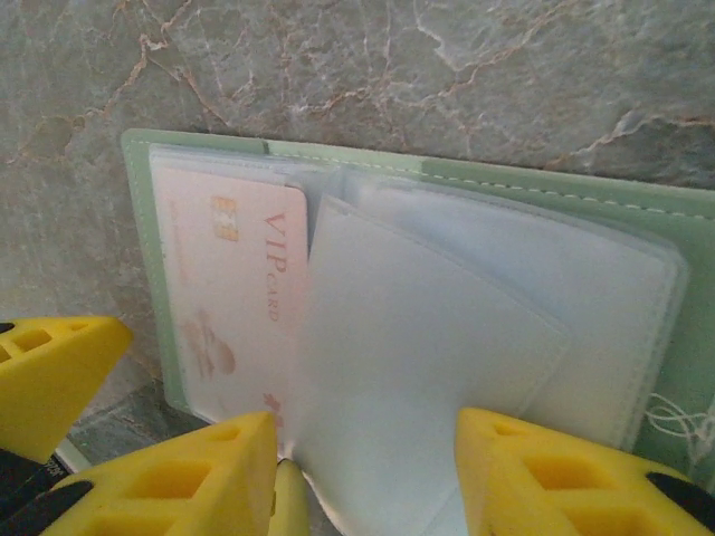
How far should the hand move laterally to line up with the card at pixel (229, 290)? 3.8 cm to the left
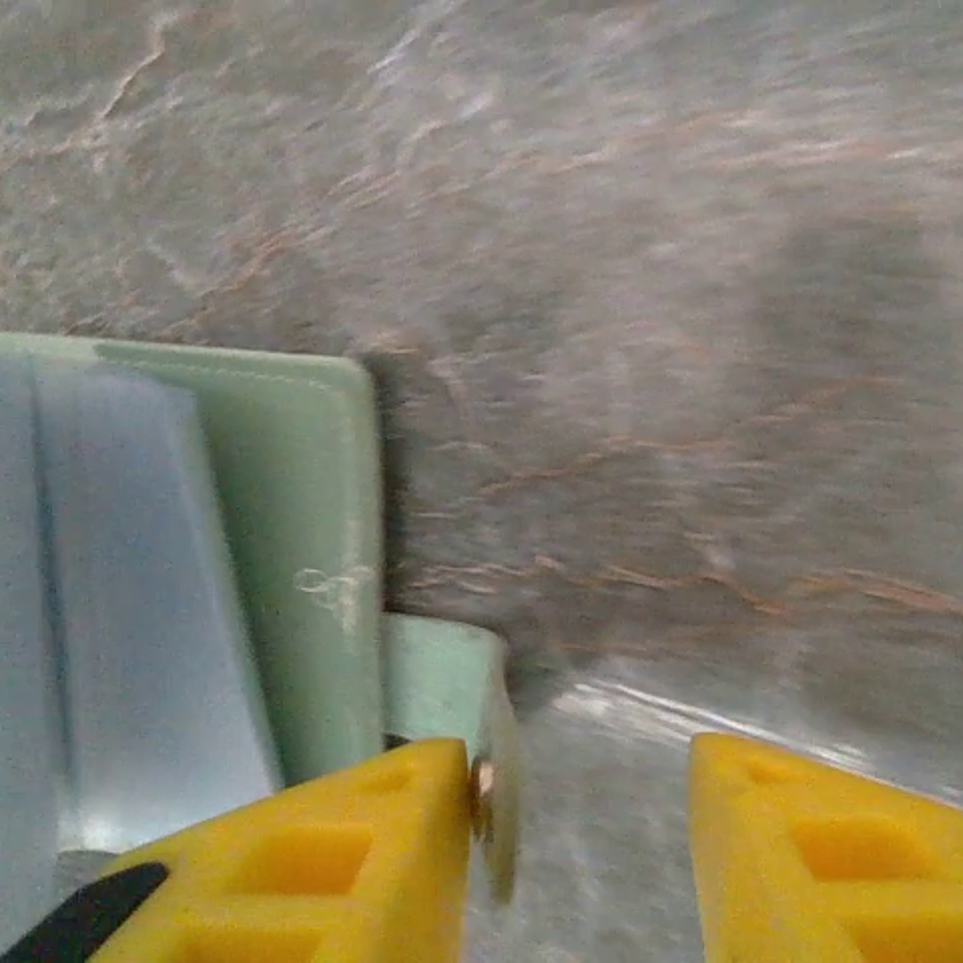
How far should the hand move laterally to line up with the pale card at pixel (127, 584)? 6.5 cm to the left
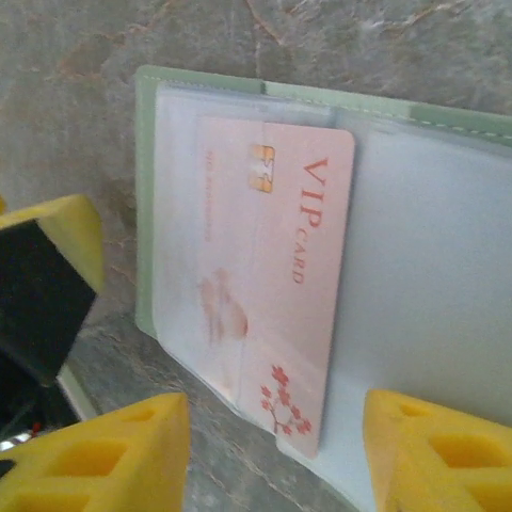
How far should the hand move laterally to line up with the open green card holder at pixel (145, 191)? 5.3 cm to the left
